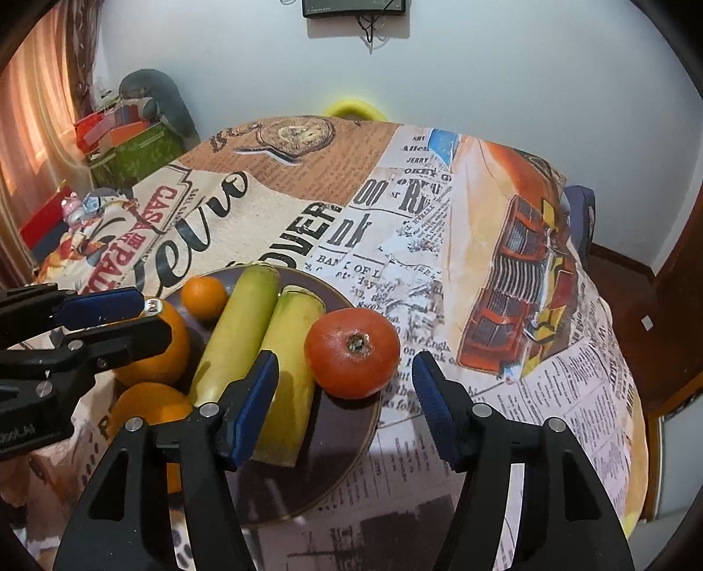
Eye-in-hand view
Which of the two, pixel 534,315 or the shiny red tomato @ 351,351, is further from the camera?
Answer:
Pixel 534,315
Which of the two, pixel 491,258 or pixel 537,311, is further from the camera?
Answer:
Pixel 491,258
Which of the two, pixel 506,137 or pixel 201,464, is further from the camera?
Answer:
Pixel 506,137
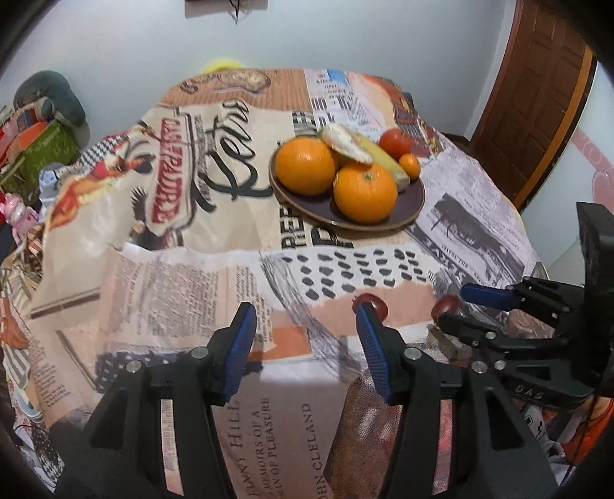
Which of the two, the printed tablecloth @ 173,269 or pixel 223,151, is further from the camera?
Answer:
Pixel 223,151
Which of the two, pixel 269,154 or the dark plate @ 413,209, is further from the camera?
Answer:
Pixel 269,154
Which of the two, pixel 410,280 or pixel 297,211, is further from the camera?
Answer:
Pixel 297,211
